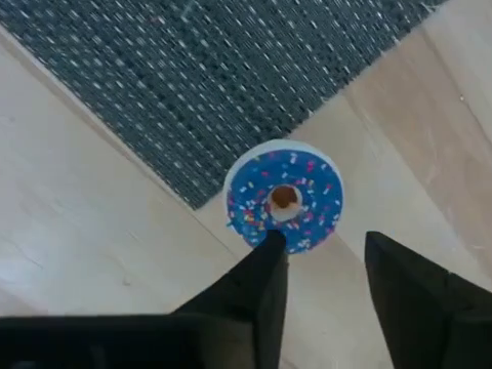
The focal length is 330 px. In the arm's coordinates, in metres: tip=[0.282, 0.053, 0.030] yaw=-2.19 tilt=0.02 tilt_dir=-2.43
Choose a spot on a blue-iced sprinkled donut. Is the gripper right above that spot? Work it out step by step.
Blue-iced sprinkled donut: pixel (295, 168)
Spot straight below the gripper: (321, 218)
Gap right in the image ≈ -0.010 m
Gap up in the image ≈ 0.020 m
Image right, in the arm's axes = (cos(yaw), sin(yaw)) = (cos(-2.19), sin(-2.19)) = (-0.580, -0.814)
Image up, in the arm's axes = (-sin(yaw), cos(yaw)) = (0.814, -0.580)
Move = gap right × image right + gap up × image up = -0.010 × (-0.580, -0.814) + 0.020 × (0.814, -0.580) = (0.022, -0.003) m
New position = tip + move = (0.282, 0.053) + (0.022, -0.003) = (0.304, 0.050) m
Distance to move = √(0.022² + (-0.003)²) = 0.022 m
Lined up (within 0.02 m)? 0.022 ≥ 0.02, so no
